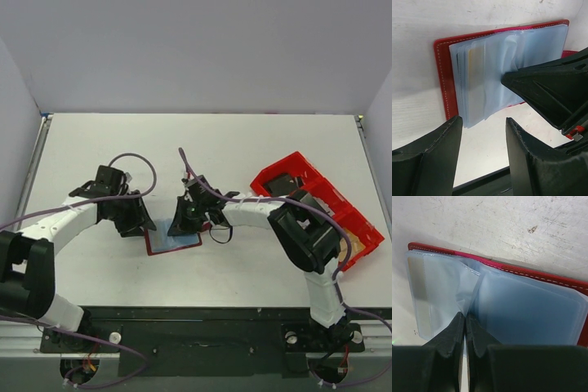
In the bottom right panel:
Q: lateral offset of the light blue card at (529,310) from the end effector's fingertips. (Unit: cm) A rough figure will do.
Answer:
right 4 centimetres
